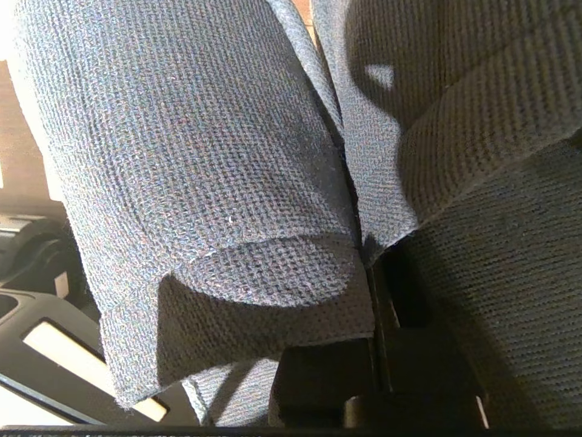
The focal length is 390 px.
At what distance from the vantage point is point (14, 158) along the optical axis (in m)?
0.46

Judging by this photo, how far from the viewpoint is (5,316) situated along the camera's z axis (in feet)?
1.00

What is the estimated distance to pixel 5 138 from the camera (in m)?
0.45

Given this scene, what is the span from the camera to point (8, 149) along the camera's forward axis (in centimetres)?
45.7

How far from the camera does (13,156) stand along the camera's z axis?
459 millimetres

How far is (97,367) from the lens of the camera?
1.035 ft

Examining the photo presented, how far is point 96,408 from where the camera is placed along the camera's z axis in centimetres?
29.1

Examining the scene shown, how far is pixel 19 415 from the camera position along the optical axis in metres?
0.27
